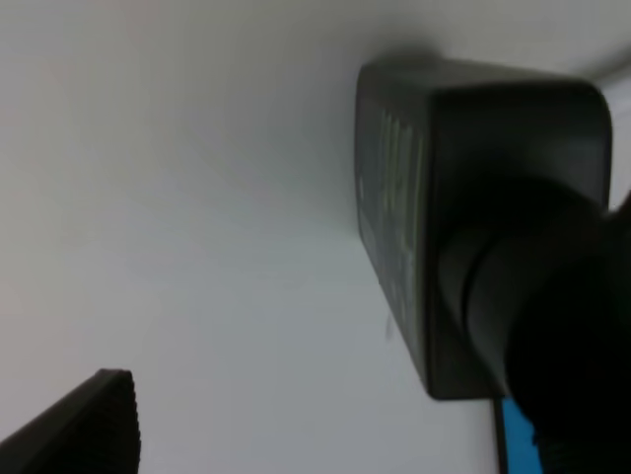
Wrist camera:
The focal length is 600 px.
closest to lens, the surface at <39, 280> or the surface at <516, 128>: the surface at <516, 128>
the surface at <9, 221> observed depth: 212 millimeters
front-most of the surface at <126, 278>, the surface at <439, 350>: the surface at <439, 350>
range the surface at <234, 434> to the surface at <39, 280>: 96 millimeters
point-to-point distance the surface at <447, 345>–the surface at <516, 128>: 48 millimeters
